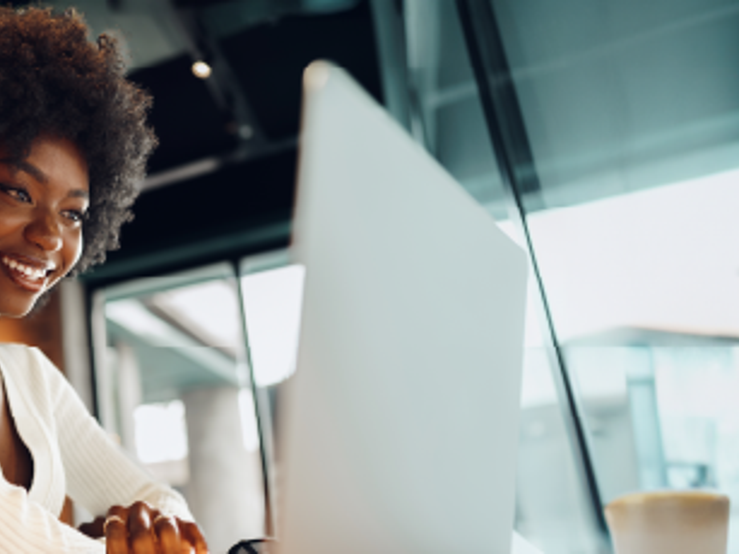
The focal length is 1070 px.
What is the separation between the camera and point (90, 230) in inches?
47.0

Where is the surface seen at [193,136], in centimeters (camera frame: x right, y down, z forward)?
(-75, -60, 453)

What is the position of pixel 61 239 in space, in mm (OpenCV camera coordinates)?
(-273, -34, 926)

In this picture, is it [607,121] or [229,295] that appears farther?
[229,295]

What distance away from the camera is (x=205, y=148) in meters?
4.62

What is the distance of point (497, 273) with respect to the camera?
0.59m

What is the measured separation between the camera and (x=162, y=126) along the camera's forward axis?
442 centimetres

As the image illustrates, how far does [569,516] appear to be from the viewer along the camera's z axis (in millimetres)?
2341

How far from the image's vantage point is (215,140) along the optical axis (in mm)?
4583

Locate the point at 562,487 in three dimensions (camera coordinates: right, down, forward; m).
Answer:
(0.38, 0.43, 2.35)

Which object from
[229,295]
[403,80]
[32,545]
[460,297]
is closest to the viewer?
[460,297]

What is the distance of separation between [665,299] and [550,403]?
480 millimetres

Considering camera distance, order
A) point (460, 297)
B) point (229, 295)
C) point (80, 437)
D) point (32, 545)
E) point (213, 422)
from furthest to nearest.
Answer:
point (229, 295), point (213, 422), point (80, 437), point (32, 545), point (460, 297)

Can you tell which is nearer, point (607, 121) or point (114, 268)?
point (607, 121)

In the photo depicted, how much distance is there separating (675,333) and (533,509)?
0.56m

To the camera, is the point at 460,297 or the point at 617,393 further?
the point at 617,393

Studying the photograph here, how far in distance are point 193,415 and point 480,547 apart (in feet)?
9.18

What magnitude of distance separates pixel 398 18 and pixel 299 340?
108 inches

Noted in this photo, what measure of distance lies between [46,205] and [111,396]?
459 cm

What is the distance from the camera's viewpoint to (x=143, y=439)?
272cm

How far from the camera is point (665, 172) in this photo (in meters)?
2.61

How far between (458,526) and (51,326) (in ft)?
14.8

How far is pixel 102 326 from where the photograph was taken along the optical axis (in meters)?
5.26
